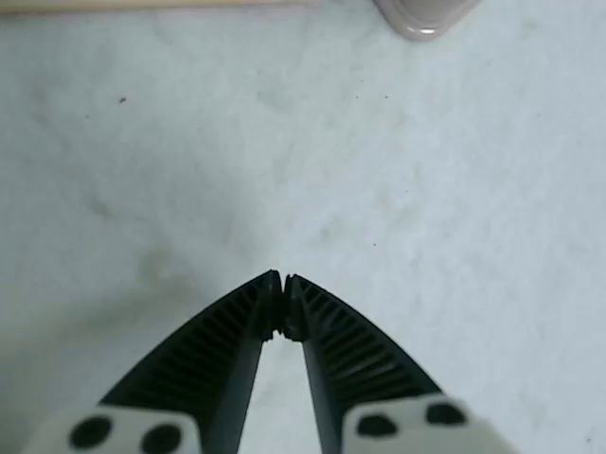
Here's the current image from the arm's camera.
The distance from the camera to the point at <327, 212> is 175 millimetres.
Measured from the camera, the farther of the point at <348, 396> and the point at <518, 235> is the point at <518, 235>.
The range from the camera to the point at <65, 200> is 137 millimetres.
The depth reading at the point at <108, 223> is 143 millimetres.
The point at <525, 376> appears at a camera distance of 224 millimetres.
